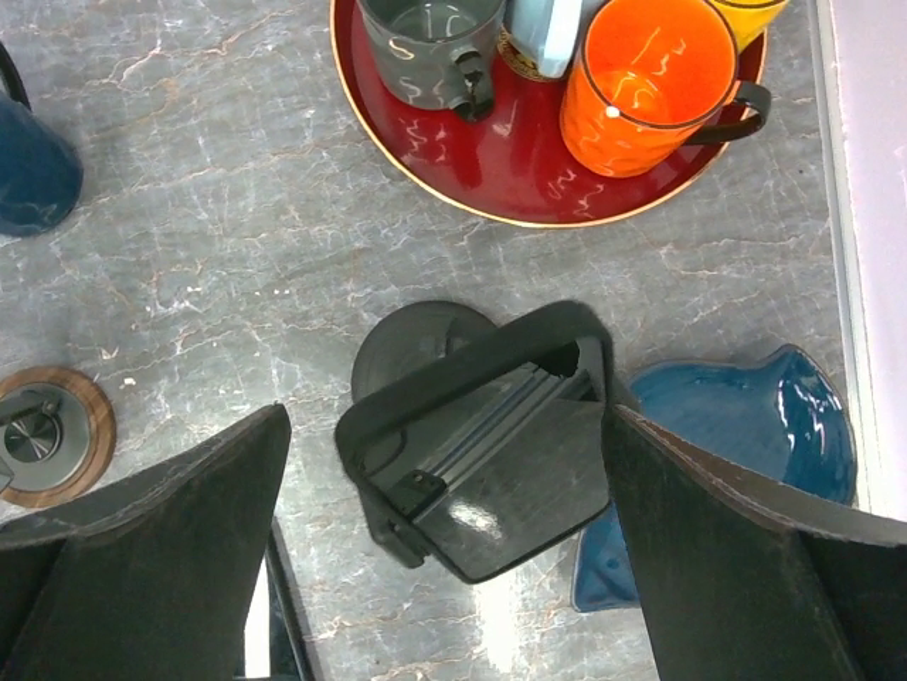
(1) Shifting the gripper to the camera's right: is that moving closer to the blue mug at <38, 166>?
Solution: no
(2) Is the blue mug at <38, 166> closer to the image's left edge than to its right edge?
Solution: yes
